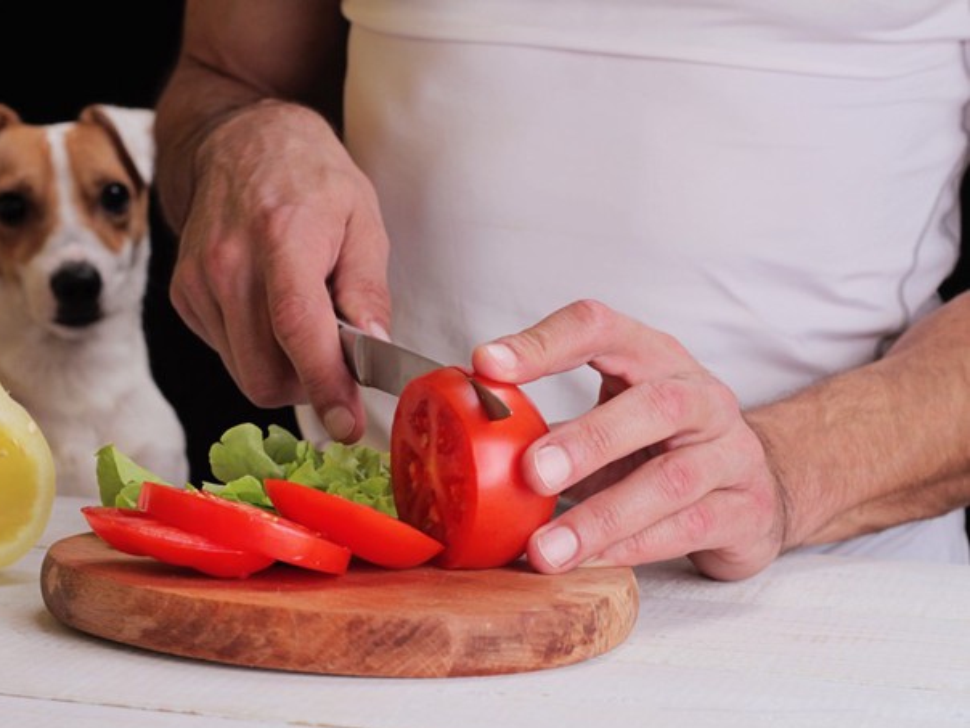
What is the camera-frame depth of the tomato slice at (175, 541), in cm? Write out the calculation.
Edges: (81, 511), (257, 573)
Physical span across the line of sight ≈ 6.3 cm
Span in pixels = √((257 − 81)² + (573 − 511)²) = 187 px
Focal length ≈ 3140 px
Depth = focal length × physical span / span in pixels = 3140 × 6.3 / 187 = 105.8 cm
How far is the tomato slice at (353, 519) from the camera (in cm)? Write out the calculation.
Edges: (264, 486), (432, 560)
Physical span across the line of sight ≈ 6.3 cm
Span in pixels = √((432 − 264)² + (560 − 486)²) = 184 px
Depth = focal length × physical span / span in pixels = 3140 × 6.3 / 184 = 107.5 cm
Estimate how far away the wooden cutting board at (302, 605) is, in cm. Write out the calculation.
Edges: (43, 594), (629, 635)
Physical span across the line of sight ≈ 19.5 cm
Span in pixels = √((629 − 43)² + (635 − 594)²) = 587 px
Depth = focal length × physical span / span in pixels = 3140 × 19.5 / 587 = 104.3 cm
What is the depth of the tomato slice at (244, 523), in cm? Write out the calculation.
Edges: (140, 495), (349, 560)
Physical span across the line of sight ≈ 7.4 cm
Span in pixels = √((349 − 140)² + (560 − 495)²) = 219 px
Depth = focal length × physical span / span in pixels = 3140 × 7.4 / 219 = 106.1 cm
